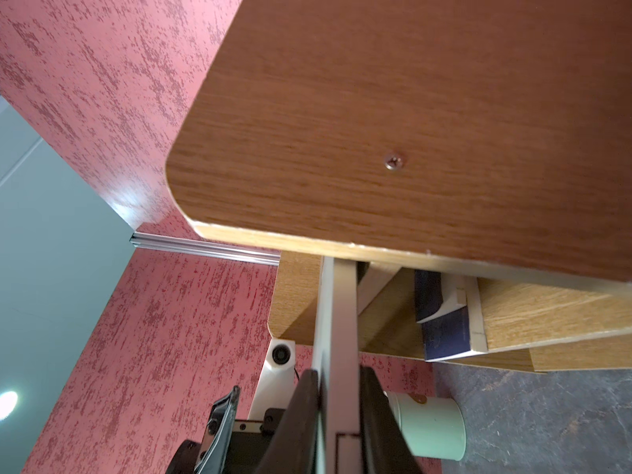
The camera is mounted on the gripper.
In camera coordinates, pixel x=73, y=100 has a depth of 19.2 inches.
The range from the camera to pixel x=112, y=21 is 14.5 inches.
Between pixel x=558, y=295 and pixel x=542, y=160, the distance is 5.2 inches.
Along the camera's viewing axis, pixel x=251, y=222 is 3.5 inches out.
